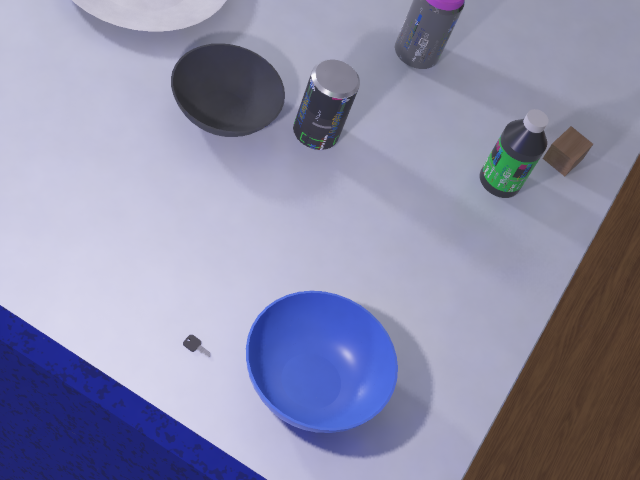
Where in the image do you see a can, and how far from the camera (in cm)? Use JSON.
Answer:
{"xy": [326, 104], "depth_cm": 160.0}

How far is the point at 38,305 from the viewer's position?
145.5 centimetres

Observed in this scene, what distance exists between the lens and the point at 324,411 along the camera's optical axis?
146.1cm

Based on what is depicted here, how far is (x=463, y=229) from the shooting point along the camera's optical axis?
1.669 metres

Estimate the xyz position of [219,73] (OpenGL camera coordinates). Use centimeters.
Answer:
(-14.0, 23.3, -170.0)

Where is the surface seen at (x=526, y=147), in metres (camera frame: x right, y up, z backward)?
(0.277, 0.124, -1.631)

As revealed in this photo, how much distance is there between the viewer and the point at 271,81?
5.528 ft

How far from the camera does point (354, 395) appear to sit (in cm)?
147.7

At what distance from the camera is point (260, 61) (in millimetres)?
1689

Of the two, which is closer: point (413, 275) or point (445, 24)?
point (413, 275)

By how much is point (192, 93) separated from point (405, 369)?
1.592 ft

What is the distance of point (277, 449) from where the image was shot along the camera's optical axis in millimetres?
1425

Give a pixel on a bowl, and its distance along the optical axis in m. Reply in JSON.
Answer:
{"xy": [227, 89], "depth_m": 1.701}

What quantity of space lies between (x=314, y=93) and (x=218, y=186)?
17.6 cm

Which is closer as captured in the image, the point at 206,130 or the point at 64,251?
the point at 64,251

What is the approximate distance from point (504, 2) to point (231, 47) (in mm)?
500

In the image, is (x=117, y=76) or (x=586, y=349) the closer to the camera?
(x=117, y=76)

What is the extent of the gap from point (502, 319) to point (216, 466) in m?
0.898

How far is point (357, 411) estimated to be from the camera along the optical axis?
4.766 ft
